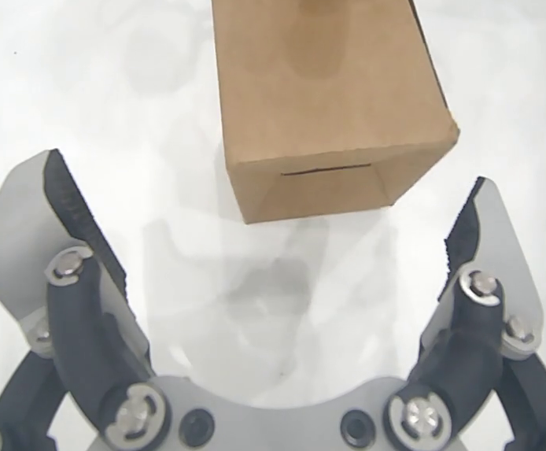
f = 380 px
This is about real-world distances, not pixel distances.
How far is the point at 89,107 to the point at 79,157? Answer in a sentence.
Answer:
A straight line from the point at 89,107 to the point at 79,157 would be 3.1 centimeters long.
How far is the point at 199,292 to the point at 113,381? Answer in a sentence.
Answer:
A straight line from the point at 199,292 to the point at 113,381 would be 11.5 centimeters long.
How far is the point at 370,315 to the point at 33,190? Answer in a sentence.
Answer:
A straight line from the point at 370,315 to the point at 33,190 would be 15.7 centimeters long.
